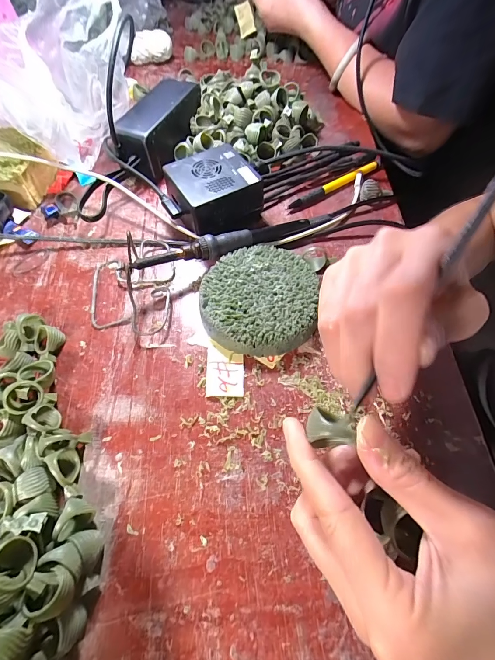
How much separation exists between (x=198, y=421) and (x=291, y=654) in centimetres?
14.0

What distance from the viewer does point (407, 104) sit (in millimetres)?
377

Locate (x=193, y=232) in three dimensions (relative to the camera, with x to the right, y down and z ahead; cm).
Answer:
(-5.4, -9.8, 31.6)

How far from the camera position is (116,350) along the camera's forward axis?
0.881ft

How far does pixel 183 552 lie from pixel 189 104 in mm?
446

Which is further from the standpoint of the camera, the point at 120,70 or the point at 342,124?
the point at 342,124

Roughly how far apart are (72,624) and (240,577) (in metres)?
0.094

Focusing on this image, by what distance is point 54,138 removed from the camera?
1.045ft

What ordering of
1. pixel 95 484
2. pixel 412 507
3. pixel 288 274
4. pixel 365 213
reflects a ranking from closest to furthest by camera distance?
pixel 412 507, pixel 95 484, pixel 288 274, pixel 365 213

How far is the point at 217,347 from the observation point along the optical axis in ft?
0.876

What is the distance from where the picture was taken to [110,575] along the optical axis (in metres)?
0.191

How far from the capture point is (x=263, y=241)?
0.311 metres

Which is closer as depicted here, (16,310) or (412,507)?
(412,507)

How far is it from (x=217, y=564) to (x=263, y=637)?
0.139 feet

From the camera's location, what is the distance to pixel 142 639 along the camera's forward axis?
0.176 m

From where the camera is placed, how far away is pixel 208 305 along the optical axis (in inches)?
10.30

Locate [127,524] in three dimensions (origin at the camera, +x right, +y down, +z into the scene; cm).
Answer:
(-7.8, 12.6, 20.4)

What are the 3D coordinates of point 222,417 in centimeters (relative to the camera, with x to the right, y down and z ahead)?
(-1.9, 6.6, 23.7)

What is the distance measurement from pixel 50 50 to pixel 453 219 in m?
0.493

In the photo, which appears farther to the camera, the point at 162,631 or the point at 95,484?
the point at 95,484

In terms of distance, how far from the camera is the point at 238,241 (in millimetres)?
296

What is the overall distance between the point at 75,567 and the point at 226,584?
0.086m

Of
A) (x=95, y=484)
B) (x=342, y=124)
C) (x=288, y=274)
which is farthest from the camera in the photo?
(x=342, y=124)
